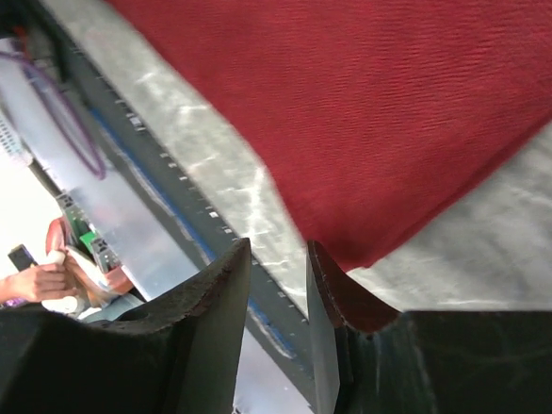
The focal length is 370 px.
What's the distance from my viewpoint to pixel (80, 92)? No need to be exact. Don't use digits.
thirty-six centimetres
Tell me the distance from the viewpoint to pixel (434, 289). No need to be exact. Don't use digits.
sixteen centimetres
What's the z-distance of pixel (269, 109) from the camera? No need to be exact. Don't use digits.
seventeen centimetres
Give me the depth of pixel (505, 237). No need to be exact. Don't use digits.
twelve centimetres
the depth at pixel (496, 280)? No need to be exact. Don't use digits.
thirteen centimetres
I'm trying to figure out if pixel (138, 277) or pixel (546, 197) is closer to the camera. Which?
pixel (546, 197)
